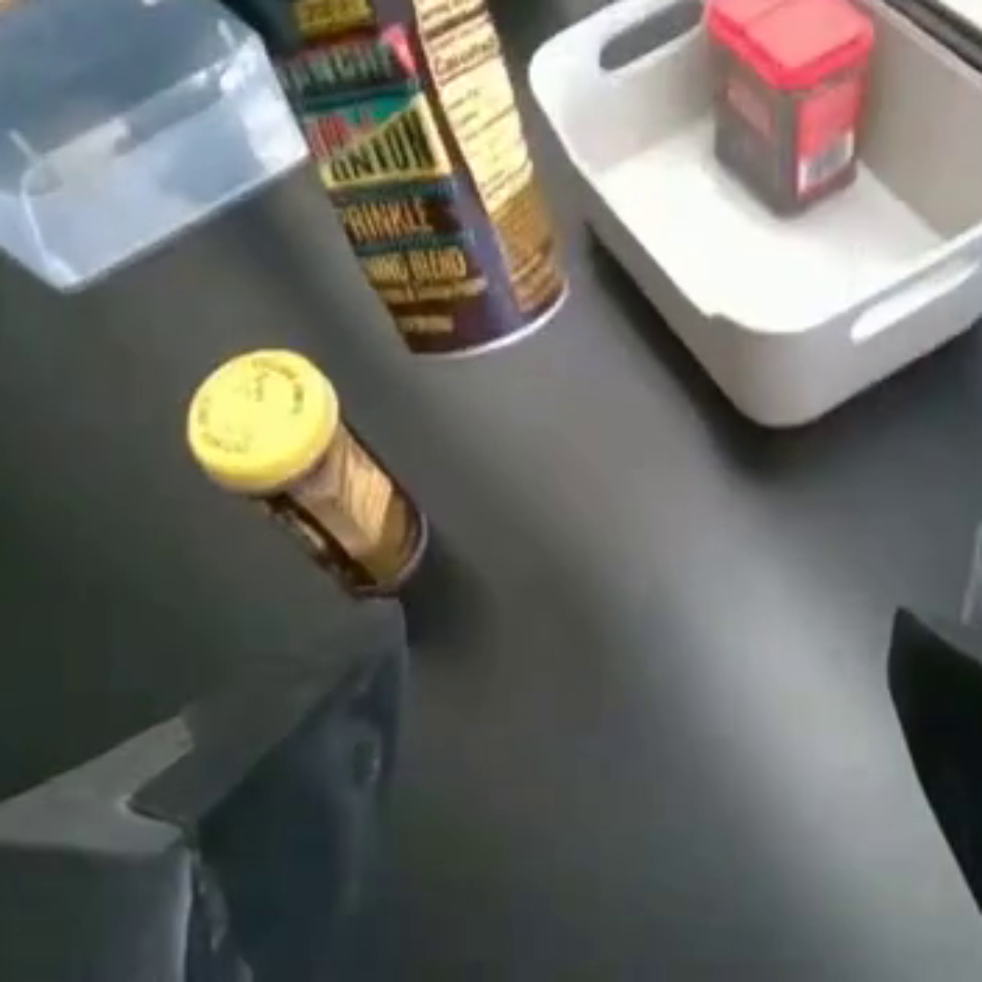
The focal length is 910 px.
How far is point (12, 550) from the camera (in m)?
0.44
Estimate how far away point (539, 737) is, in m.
0.35
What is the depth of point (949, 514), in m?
0.36
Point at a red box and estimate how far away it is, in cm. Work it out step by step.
Position in the image: (785, 87)
Endpoints: (715, 96), (866, 96)
Span in pixels = 866 - 715 = 151 px
Physical span ≈ 6.7 cm
Distance = focal length * physical span / span in pixels = 910 * 6.7 / 151 = 40.4 cm
